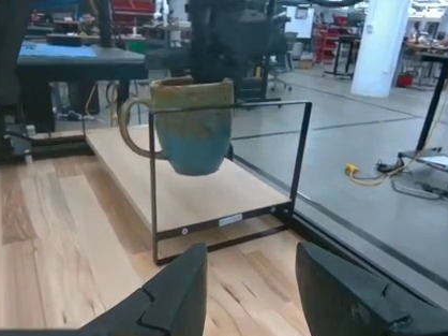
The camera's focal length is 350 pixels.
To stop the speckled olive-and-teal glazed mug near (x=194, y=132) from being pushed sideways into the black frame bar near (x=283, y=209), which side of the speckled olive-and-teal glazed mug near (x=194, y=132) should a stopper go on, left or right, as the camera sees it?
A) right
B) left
A)
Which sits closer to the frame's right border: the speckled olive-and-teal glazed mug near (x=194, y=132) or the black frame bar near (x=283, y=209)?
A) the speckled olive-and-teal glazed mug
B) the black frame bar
B)
